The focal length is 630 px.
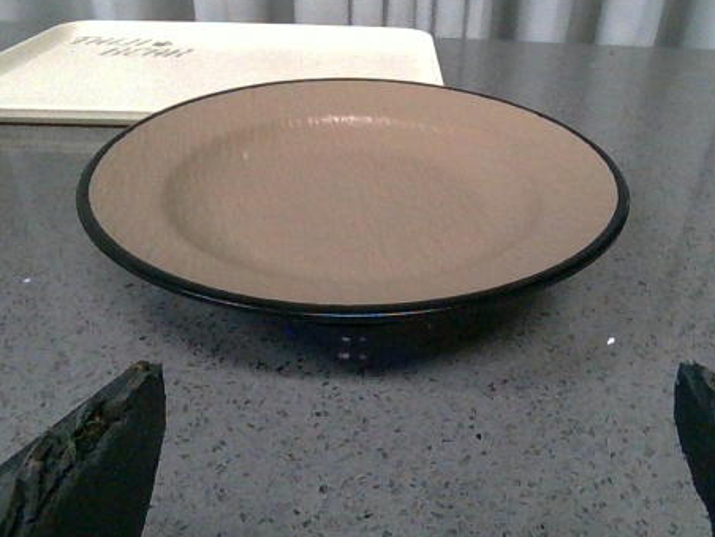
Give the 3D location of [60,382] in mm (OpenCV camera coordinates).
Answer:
(-104, 40, 222)

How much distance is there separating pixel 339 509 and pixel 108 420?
0.113 meters

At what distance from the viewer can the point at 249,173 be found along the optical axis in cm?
30.8

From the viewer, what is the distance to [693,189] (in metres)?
0.367

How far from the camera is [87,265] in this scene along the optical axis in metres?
0.285

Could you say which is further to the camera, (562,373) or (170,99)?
(170,99)

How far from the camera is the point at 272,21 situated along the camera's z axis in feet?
2.347

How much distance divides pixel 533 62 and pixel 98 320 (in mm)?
495

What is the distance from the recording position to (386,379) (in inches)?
8.92

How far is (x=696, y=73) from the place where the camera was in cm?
58.5

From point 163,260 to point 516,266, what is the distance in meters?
0.116

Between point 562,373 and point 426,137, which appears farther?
point 426,137

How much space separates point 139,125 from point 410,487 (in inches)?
8.09

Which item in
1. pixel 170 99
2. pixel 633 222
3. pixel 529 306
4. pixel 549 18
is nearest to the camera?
pixel 529 306

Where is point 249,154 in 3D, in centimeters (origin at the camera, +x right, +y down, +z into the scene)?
(-5.5, -5.8, 31.6)

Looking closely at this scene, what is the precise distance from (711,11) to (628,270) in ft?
1.631

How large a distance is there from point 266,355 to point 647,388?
0.138 m

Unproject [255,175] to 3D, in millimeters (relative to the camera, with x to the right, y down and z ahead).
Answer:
(-50, -46, 309)

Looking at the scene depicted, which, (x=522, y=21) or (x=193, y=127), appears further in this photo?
(x=522, y=21)

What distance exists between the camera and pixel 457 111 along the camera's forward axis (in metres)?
0.336

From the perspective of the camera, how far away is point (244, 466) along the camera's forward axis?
19.4cm

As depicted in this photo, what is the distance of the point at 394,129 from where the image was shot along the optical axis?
1.114 feet

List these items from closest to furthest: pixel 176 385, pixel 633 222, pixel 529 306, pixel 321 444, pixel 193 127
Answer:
pixel 321 444
pixel 176 385
pixel 529 306
pixel 193 127
pixel 633 222
